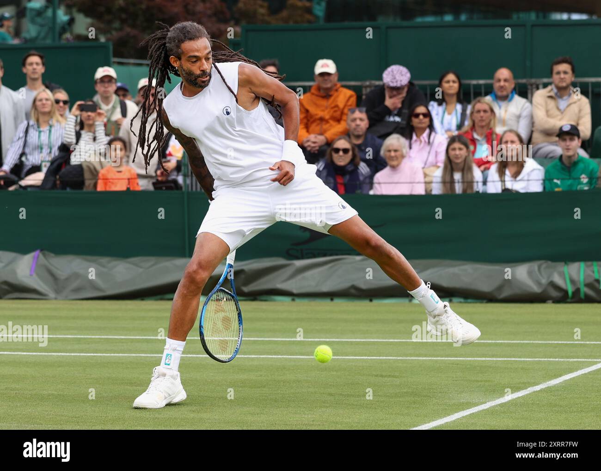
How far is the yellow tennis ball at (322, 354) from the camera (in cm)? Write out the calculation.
Edge pixels: (314, 354), (332, 354)
True size ≈ 12.6 cm
Size in the image = 332 - 314 = 18 px
Focal length ≈ 1080 px
Depth = focal length * true size / size in the image = 1080 * 12.6 / 18 = 756.0 cm
